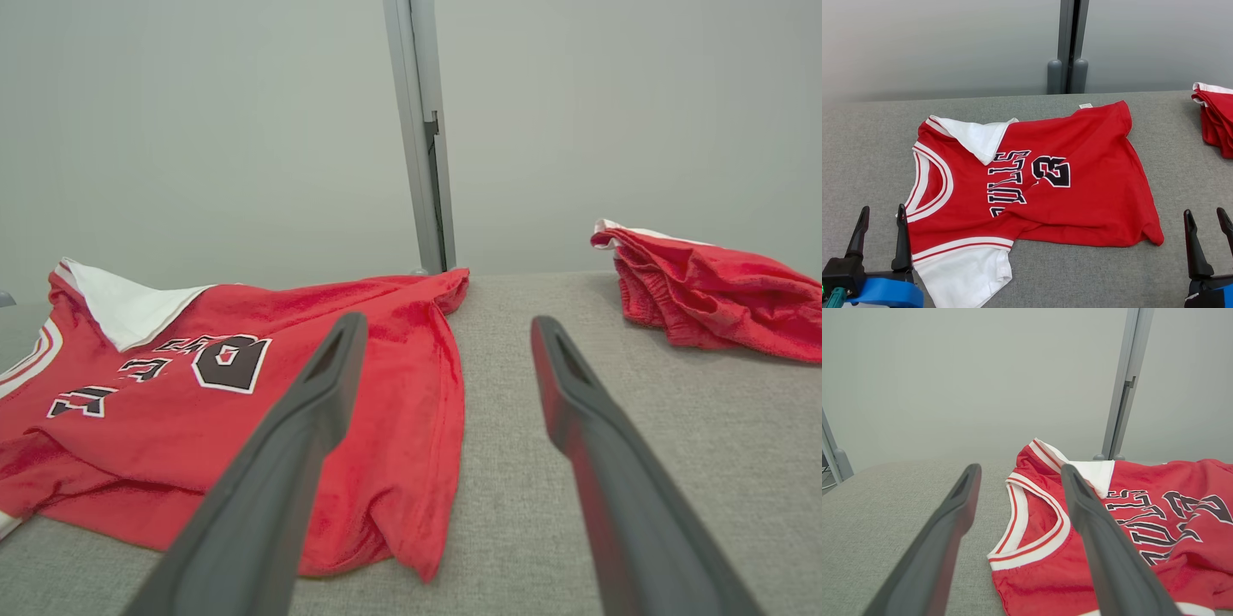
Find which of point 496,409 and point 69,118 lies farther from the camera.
Point 69,118.
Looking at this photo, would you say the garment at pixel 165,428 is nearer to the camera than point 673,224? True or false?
True.
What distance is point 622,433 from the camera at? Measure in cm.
Approximately 7.1 centimeters.
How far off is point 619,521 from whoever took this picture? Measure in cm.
Approximately 6.0 centimeters.
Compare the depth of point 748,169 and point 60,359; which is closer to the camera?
Point 60,359.
